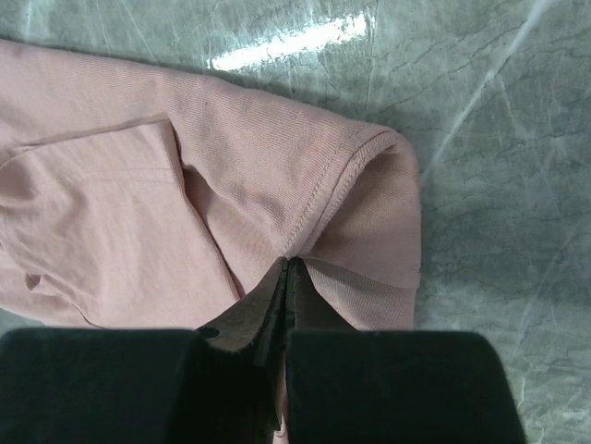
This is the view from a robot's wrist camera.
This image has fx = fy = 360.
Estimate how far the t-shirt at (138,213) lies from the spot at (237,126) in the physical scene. 9.3cm
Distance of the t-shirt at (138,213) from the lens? 19.4cm
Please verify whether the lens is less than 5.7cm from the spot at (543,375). No
